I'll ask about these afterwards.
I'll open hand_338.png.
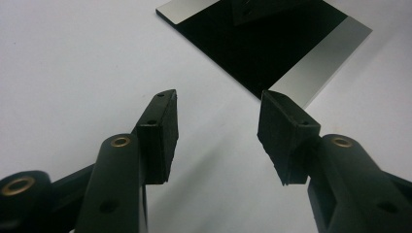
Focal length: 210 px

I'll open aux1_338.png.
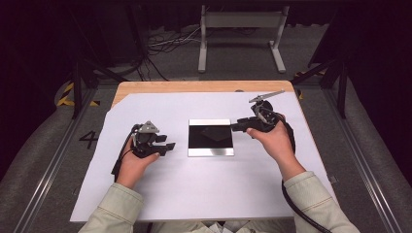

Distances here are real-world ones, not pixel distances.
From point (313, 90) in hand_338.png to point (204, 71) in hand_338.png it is 4 in.
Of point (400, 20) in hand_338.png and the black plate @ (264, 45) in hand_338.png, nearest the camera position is the black plate @ (264, 45) in hand_338.png.
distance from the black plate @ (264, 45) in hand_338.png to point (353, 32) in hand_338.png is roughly 4 in
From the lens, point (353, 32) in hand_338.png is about 9 in away.
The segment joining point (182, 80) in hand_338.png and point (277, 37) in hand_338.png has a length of 4 in.
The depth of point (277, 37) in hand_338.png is 8 in.
